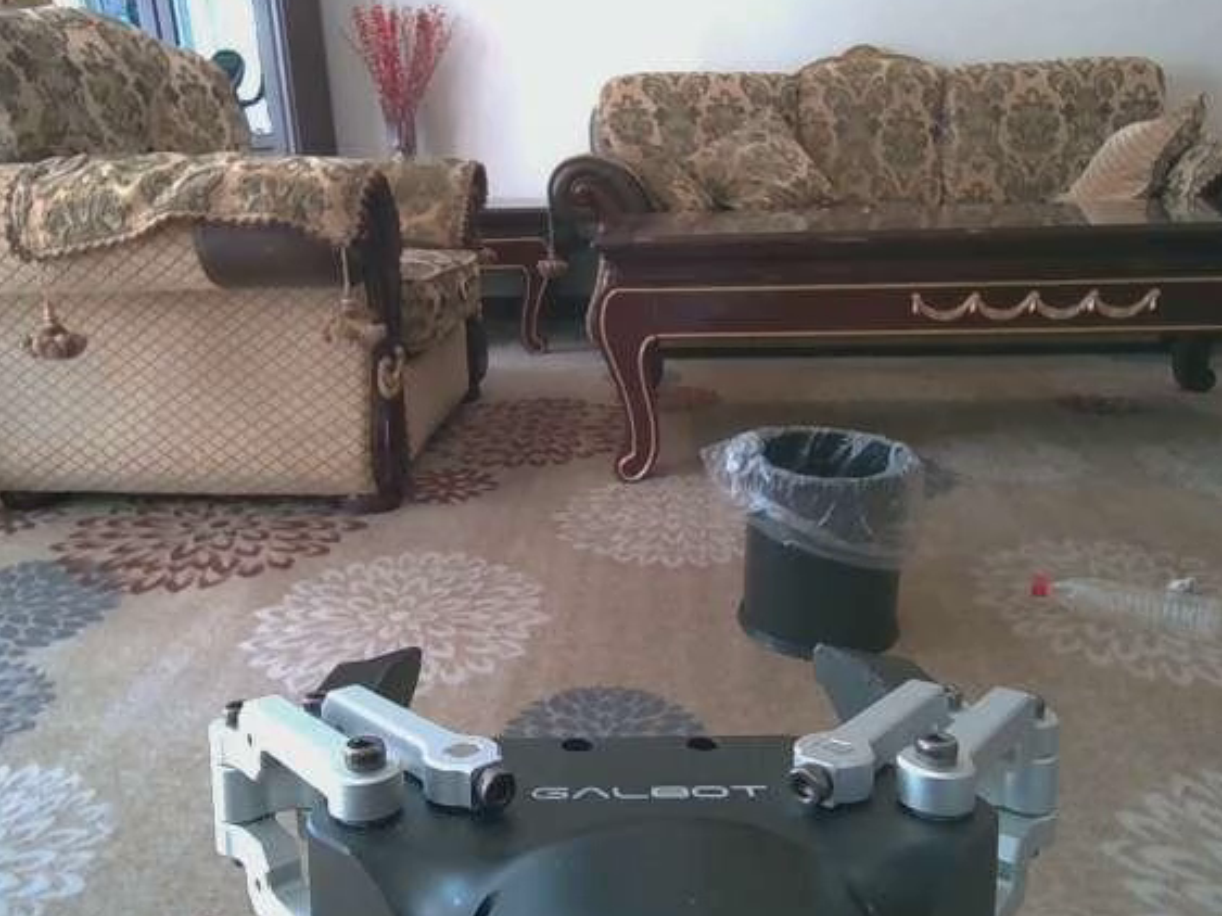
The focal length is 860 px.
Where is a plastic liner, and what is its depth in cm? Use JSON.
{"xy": [836, 493], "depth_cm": 108.2}
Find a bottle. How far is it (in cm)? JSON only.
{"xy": [1173, 608], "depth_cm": 118.1}
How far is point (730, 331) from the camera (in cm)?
161.2
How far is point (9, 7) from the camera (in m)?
1.729
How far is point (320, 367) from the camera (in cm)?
158.5
